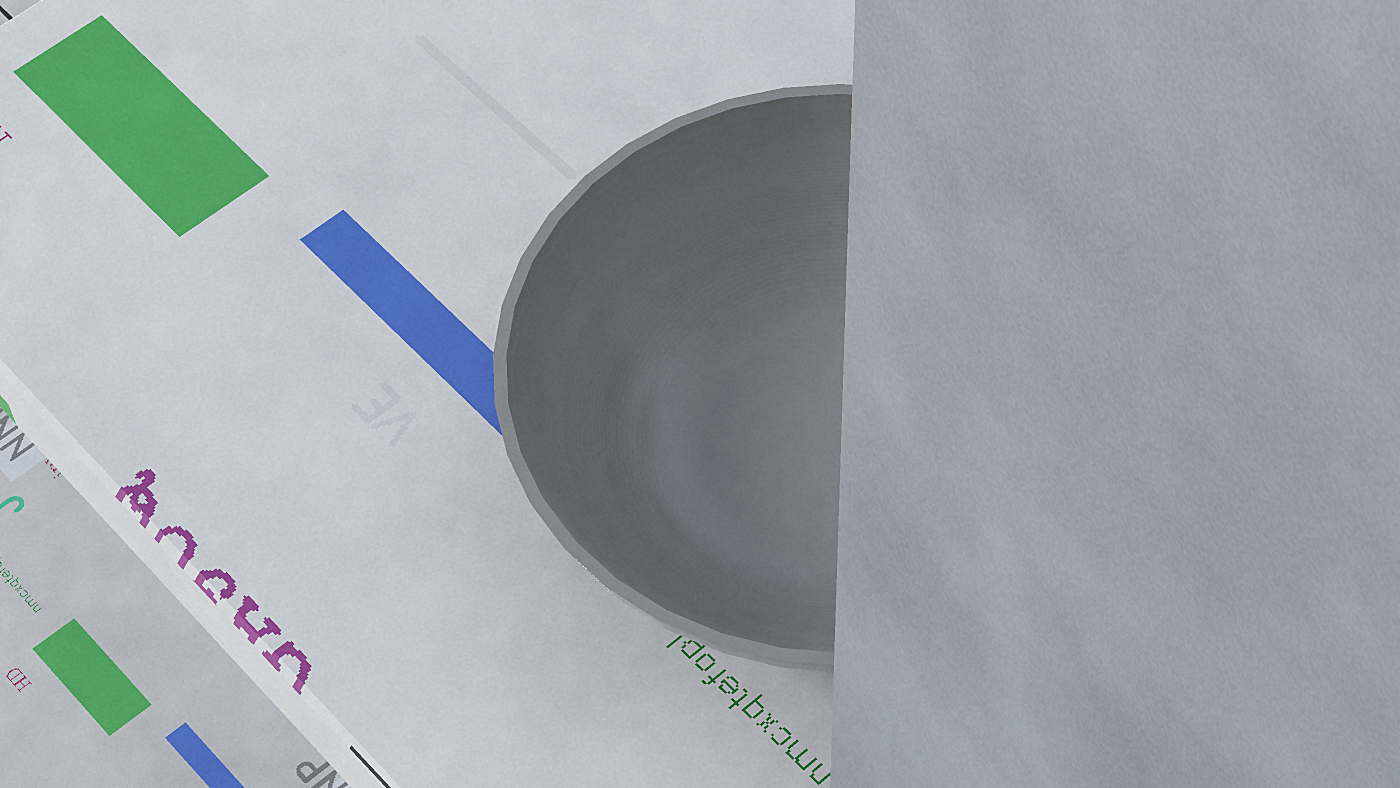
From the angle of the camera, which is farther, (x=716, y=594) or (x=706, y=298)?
(x=706, y=298)

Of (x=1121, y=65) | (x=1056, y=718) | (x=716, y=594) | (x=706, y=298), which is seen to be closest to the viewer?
(x=1121, y=65)

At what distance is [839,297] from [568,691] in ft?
0.399

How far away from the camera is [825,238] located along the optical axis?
0.724m

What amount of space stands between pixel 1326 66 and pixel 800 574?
37.5 centimetres

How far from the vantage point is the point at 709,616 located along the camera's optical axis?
2.165 ft

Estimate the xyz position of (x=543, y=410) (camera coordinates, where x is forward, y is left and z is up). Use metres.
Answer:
(0.682, 0.036, -0.004)

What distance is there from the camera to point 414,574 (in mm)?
687

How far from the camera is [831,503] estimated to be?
0.690 metres

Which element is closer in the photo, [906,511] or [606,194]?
[906,511]

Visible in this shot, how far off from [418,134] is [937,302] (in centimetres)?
33.6

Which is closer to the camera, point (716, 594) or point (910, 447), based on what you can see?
point (910, 447)

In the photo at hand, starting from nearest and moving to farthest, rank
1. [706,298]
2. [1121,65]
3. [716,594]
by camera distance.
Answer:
[1121,65]
[716,594]
[706,298]

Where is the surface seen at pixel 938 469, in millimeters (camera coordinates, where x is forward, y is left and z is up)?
(477, -38, -12)

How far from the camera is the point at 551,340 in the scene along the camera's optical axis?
692mm

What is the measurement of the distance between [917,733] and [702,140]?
0.205 m

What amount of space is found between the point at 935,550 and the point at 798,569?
0.608 ft

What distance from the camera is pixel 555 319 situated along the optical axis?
694 mm

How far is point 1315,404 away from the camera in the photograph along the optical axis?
35.2cm

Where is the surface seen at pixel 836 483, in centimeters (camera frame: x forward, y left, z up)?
(69.3, -3.2, -2.1)

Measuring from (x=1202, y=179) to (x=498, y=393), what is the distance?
0.333 m

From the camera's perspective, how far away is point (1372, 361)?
1.100 feet

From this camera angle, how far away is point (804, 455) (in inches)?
27.46
